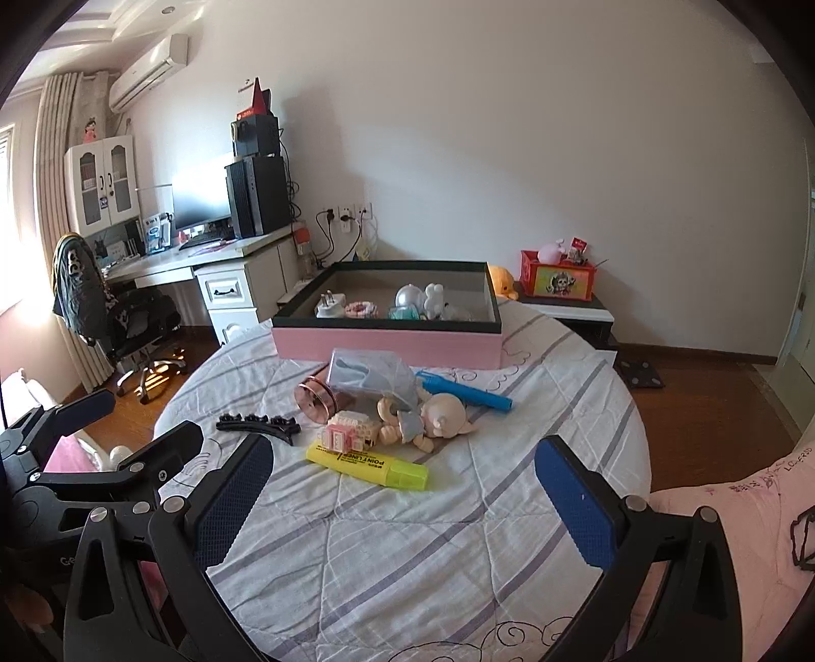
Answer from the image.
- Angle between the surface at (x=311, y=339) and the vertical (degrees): 2
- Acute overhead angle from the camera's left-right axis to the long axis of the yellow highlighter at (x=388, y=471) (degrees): 19
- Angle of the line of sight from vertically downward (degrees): 62
